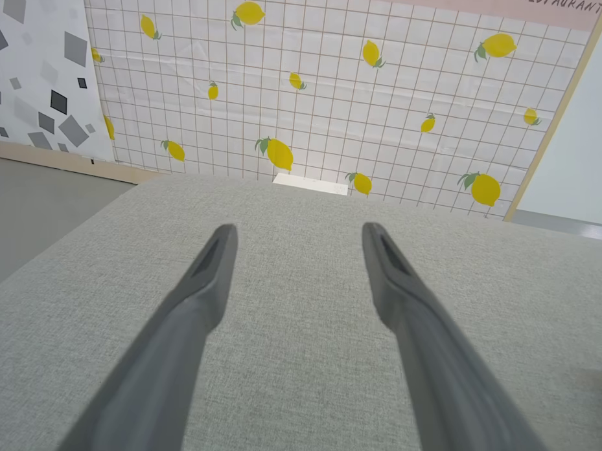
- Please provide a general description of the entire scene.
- Two dark gripper fingers extend over a largely empty, grey, textured surface. Behind it stands a white panel with a grid of thin lines and printed yellow lemons, beside a white section bearing grey and black diamond shapes. A pale pink strip with partial dark lettering is visible at the upper right.
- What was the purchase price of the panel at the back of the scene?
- The photo cannot show its price.
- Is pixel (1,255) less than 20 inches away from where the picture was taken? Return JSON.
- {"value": false}
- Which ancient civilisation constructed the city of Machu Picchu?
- Machu Picchu was constructed by the Inca civilisation.
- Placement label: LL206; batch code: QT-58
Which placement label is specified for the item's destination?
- LL206
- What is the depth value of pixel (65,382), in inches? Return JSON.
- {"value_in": 7.4}
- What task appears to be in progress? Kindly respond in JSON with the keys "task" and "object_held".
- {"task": "unclear; the open gripper is positioned over a mostly empty surface", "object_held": null}
